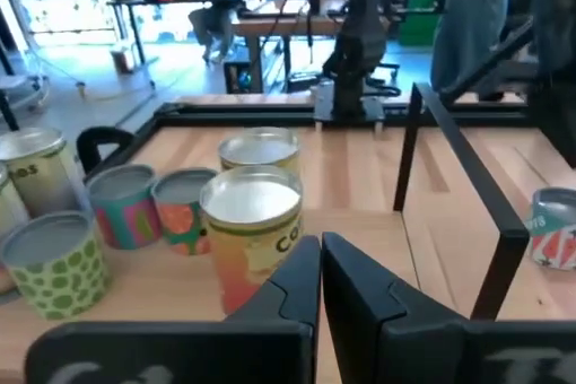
How far must the jaws travel forward to reach the level of the silver can seen at (33, 149)? Round it. Answer: 21 centimetres
Distance, please: fingertips to the corn can seen at (265, 146). Round it. Answer: 20 centimetres
By how much, and which way, is the silver can seen at (33, 149) off to the side of the gripper? Round it. Answer: Left: 23 centimetres
